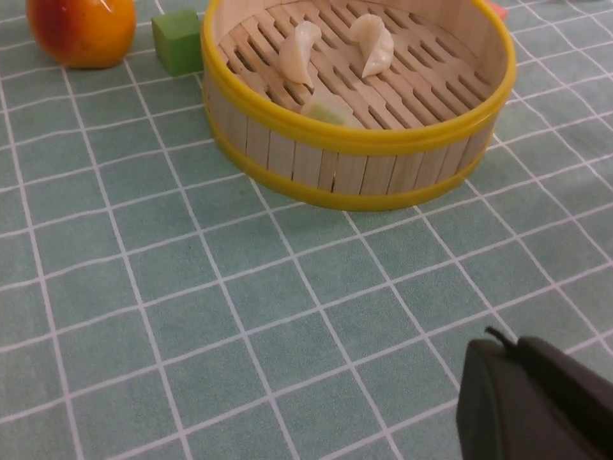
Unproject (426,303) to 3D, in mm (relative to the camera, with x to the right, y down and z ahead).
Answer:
(72, 44, 352)

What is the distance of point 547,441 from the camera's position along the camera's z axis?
8.5 cm

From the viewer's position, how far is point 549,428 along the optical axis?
0.088 m

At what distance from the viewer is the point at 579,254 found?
0.392 meters

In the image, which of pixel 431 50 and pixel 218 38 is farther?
pixel 431 50

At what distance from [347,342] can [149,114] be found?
0.761ft

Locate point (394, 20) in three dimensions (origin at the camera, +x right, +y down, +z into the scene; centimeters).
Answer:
(7.2, -17.3, 48.3)

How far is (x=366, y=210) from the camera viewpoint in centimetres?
39.1

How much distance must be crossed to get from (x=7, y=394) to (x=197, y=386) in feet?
0.314

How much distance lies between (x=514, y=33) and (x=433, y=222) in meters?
0.283

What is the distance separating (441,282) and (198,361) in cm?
15.7

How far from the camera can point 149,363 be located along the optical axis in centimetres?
30.7

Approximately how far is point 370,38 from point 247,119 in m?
0.144

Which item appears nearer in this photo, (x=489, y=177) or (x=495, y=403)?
(x=495, y=403)

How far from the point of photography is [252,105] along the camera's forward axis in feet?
1.169

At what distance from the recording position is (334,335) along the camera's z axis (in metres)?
0.330

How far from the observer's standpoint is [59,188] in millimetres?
378

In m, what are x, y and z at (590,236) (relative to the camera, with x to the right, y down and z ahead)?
(0.194, 0.005, 0.403)

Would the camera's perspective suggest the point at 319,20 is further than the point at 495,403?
Yes

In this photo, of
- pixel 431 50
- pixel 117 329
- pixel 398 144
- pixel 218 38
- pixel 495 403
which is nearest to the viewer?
pixel 495 403

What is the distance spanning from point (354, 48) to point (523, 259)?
21.1 cm

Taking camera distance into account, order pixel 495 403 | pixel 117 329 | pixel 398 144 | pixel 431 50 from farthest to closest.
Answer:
pixel 431 50
pixel 398 144
pixel 117 329
pixel 495 403

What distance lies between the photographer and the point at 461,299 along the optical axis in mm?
357
